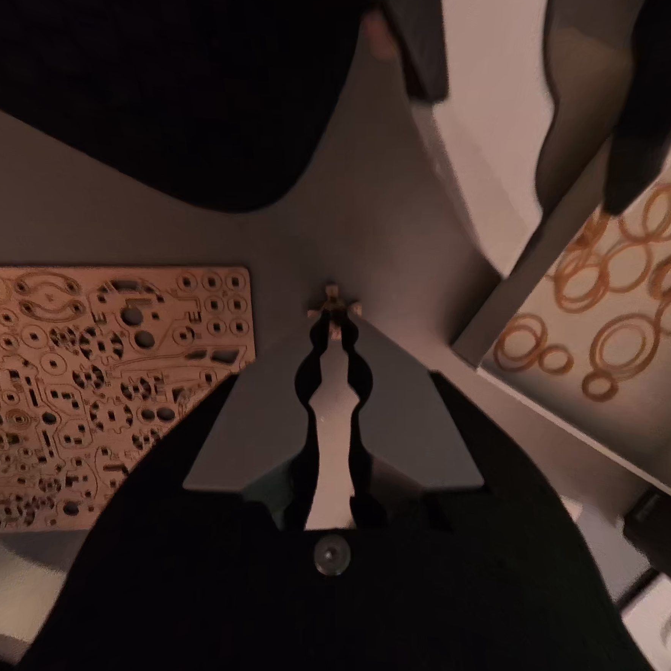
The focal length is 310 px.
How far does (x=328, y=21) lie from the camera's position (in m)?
0.124

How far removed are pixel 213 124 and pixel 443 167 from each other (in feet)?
0.339

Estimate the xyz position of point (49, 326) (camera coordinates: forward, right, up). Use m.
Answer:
(0.163, -0.150, 0.004)

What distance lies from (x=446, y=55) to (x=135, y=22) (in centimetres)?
13.1

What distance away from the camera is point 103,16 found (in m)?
0.117

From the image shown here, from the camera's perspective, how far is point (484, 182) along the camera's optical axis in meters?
0.076

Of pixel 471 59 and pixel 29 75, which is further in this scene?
pixel 29 75

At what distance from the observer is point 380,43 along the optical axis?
0.094 metres

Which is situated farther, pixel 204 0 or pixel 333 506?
pixel 333 506

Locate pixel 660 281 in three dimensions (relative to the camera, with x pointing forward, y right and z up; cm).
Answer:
(17.0, 18.2, 2.9)

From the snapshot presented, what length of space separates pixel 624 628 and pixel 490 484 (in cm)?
2.5

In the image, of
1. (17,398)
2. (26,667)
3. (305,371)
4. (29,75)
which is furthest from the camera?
(17,398)

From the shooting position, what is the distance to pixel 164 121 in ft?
0.421

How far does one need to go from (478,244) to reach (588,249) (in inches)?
4.57

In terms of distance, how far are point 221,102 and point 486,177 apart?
0.114 meters

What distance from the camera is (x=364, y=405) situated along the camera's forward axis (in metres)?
0.084

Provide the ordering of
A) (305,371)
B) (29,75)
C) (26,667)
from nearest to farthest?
1. (26,667)
2. (305,371)
3. (29,75)

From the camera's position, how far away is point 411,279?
0.168 m

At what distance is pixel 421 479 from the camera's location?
0.065 meters

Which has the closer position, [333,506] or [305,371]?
[305,371]

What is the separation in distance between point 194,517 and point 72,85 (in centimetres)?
16.5

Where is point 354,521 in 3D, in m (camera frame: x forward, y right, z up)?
(0.211, 0.014, -0.132)

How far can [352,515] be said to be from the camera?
0.686 feet
